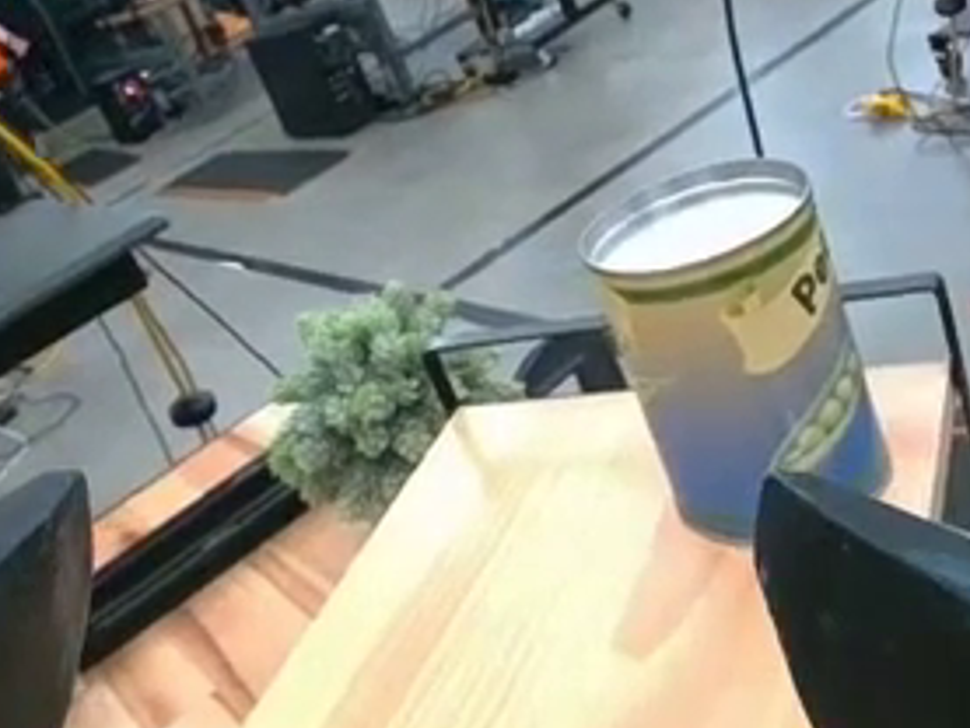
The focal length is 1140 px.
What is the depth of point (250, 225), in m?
4.385
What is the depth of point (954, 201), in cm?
243.4
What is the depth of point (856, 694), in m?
0.091
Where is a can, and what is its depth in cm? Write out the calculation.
Location: (705, 257)
Edges: (633, 383), (839, 313)
Apparent span = sqrt((839 - 633)^2 + (383 - 313)^2) = 218 px
Physical span ≈ 6.0 cm
Depth = focal length * physical span / apparent span = 1140 * 6.0 / 218 = 31.4 cm
